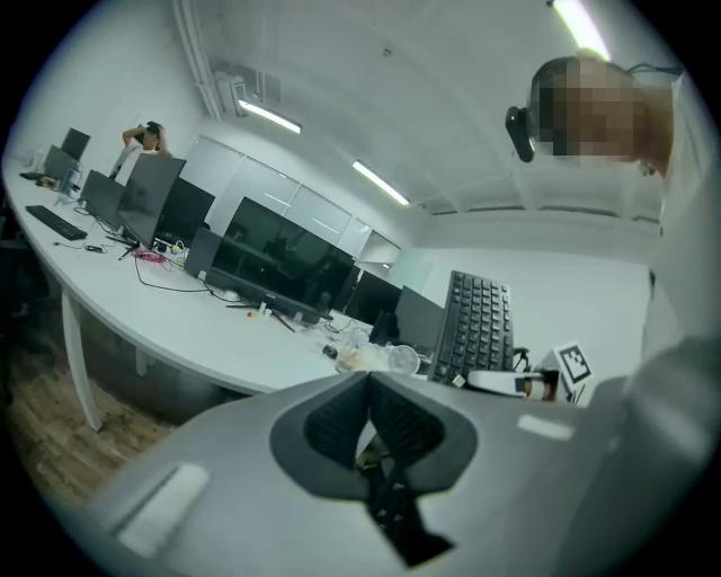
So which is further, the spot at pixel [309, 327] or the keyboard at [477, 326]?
The spot at pixel [309, 327] sits farther back.
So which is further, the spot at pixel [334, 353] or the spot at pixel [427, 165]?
The spot at pixel [427, 165] sits farther back.
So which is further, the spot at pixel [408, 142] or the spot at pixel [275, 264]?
The spot at pixel [408, 142] sits farther back.
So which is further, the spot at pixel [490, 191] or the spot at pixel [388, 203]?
The spot at pixel [388, 203] sits farther back.
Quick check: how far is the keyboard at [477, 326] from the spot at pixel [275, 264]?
Roughly 80 centimeters.
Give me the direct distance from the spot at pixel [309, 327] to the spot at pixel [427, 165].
About 342 centimeters.
